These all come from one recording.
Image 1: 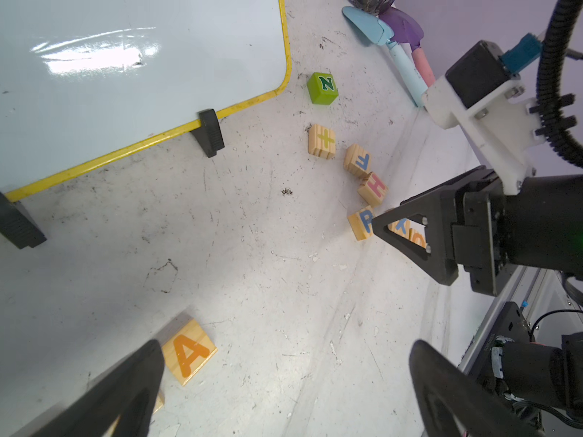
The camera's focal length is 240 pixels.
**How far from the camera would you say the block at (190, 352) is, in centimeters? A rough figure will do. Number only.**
18

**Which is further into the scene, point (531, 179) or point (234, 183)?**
point (234, 183)

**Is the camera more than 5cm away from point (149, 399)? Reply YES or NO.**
YES

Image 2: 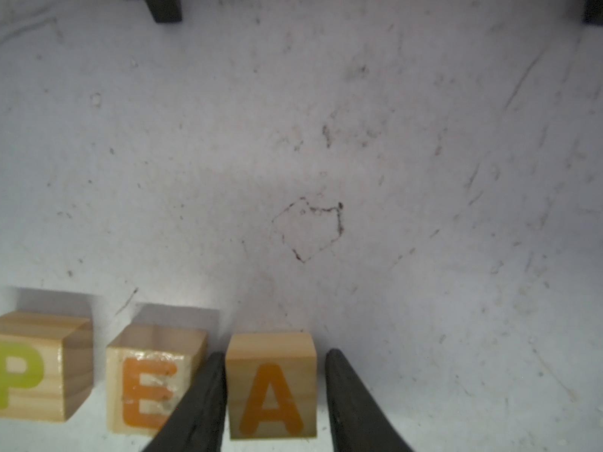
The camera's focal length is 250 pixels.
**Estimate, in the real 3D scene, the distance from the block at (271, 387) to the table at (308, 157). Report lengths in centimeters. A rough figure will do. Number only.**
7

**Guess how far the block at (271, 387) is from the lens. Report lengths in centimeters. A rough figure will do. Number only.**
8

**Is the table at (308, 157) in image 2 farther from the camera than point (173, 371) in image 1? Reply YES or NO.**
NO

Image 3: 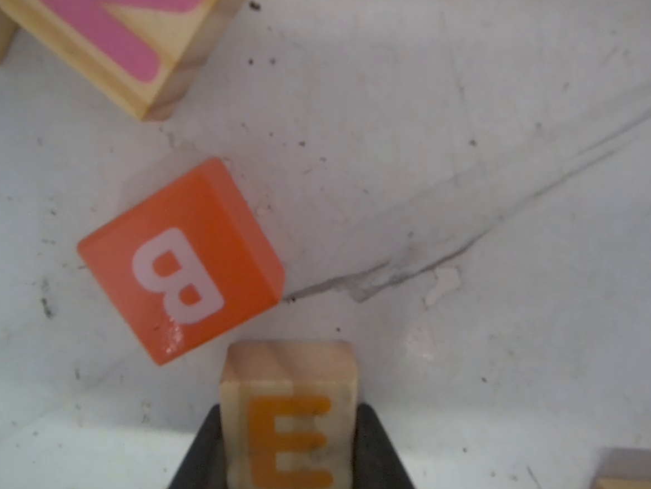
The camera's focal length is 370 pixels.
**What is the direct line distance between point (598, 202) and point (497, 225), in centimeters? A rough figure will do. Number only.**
2

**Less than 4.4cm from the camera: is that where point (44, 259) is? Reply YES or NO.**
NO

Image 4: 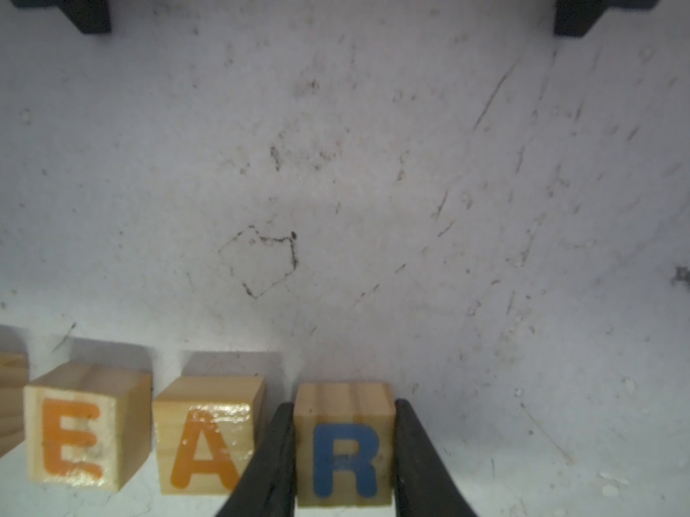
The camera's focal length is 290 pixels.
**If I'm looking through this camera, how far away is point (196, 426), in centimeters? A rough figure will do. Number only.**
9

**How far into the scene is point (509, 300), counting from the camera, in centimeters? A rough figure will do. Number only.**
10

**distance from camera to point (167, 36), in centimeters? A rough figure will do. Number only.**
9

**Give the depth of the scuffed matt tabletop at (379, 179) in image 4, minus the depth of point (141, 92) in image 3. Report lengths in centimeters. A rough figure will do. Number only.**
3

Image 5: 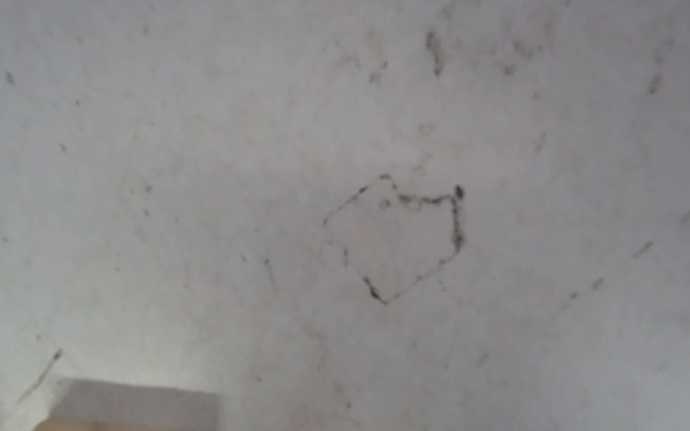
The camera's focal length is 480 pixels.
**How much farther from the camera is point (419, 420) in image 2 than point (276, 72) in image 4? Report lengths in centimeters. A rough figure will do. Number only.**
2

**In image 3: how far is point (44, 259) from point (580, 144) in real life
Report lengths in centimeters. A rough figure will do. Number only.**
12

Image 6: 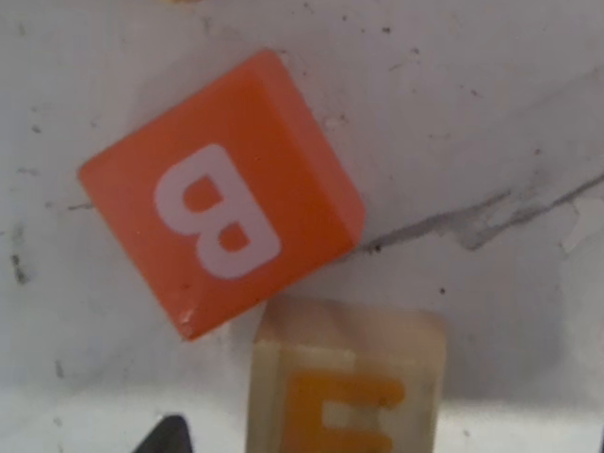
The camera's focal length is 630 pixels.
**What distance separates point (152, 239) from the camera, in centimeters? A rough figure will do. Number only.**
10

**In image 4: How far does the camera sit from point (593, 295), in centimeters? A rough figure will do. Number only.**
9

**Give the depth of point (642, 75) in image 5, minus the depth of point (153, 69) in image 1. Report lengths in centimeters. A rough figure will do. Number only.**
-8

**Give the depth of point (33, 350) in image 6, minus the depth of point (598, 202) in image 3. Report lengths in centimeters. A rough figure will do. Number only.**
4

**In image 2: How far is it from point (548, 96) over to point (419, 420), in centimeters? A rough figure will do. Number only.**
12

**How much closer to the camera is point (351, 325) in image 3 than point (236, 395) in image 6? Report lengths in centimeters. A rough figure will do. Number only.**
3

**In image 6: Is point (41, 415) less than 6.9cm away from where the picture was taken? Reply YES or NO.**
NO

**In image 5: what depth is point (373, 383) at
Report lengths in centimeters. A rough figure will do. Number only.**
9

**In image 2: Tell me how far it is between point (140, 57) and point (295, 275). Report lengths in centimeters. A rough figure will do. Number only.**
9

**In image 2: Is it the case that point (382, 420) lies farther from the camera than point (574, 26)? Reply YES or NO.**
NO

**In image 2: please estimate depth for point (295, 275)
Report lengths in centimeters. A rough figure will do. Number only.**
9

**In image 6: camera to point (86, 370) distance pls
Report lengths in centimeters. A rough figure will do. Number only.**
13

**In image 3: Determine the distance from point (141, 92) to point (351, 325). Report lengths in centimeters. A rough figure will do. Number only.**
7

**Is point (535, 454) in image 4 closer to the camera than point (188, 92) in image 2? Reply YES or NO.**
NO

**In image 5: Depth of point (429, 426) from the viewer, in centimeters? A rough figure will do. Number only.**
9

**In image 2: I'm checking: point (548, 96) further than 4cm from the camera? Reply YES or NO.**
YES

